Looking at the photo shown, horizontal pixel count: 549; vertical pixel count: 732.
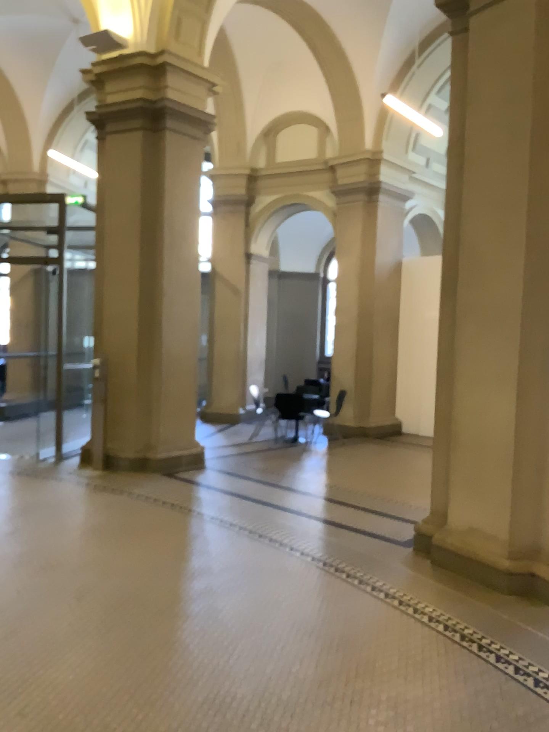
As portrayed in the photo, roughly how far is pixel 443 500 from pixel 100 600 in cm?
244

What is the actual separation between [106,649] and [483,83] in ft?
13.8

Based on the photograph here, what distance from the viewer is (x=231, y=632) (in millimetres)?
3334

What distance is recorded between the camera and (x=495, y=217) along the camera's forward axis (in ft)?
13.5

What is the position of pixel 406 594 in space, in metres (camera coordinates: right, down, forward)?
(0.84, 1.49, 3.90)

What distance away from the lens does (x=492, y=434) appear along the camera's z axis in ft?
13.5

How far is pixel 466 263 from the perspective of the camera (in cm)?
434

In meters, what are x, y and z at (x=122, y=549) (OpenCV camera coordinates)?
(-1.10, 1.40, 4.52)

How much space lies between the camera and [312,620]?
138 inches

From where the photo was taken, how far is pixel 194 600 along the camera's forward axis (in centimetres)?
370

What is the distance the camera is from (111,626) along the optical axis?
3354 mm

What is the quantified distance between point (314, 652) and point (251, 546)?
1577 mm

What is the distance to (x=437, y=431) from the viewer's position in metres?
4.49

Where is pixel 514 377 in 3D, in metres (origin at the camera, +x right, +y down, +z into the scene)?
(1.52, 0.12, 3.90)

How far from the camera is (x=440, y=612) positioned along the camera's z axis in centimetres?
367

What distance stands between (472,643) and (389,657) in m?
0.51
